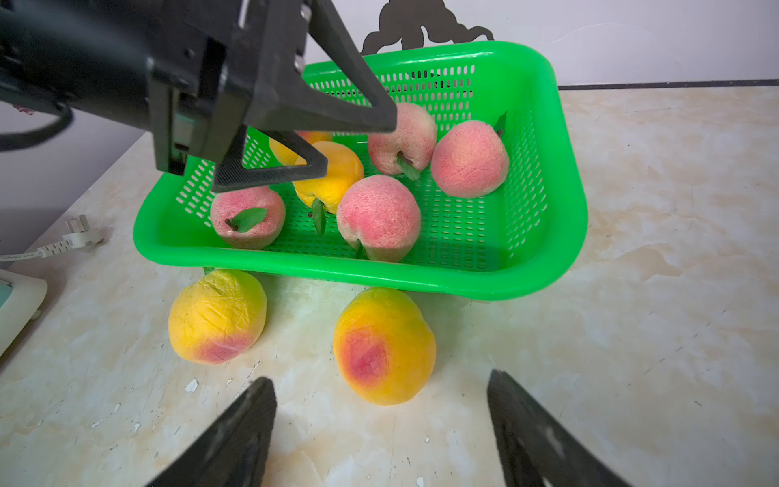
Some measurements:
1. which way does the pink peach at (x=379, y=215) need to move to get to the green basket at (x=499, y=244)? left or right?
right
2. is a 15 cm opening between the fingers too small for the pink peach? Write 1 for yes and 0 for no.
0
